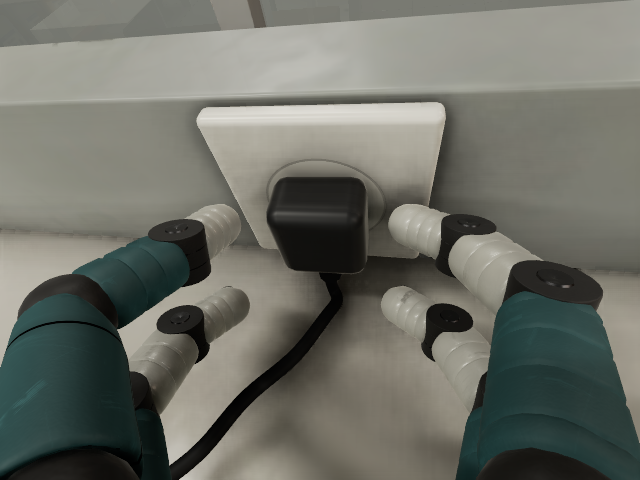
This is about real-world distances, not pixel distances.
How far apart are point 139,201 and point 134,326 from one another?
0.068m

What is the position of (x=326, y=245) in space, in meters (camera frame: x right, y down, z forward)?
(0.002, 0.002, 0.123)

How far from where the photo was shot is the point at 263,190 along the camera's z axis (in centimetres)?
14.1

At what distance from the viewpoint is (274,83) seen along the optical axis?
11.6cm

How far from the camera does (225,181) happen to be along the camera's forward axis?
0.507ft

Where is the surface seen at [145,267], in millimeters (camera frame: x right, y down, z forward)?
(-45, 7, 86)

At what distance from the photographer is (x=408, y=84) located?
0.344 ft

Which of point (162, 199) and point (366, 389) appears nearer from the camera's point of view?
point (366, 389)

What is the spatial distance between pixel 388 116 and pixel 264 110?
4.1 centimetres

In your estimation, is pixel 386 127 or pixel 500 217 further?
pixel 500 217

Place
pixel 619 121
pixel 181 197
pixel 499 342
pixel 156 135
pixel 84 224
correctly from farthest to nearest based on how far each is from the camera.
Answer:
pixel 84 224 → pixel 181 197 → pixel 156 135 → pixel 619 121 → pixel 499 342

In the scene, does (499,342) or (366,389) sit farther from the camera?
(366,389)

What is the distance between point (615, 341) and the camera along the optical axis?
146mm

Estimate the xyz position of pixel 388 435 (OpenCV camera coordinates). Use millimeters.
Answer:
(28, 81, 139)

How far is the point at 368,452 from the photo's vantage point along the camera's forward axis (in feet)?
0.447

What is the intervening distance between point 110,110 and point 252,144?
6.0cm

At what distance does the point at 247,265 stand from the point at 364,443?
0.108m

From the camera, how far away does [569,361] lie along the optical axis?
0.053 metres

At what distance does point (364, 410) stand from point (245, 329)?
0.070 meters

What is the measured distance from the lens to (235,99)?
11.7 cm

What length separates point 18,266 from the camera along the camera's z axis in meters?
0.220

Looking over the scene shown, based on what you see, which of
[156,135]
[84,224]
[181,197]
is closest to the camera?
[156,135]

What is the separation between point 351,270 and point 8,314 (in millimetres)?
211
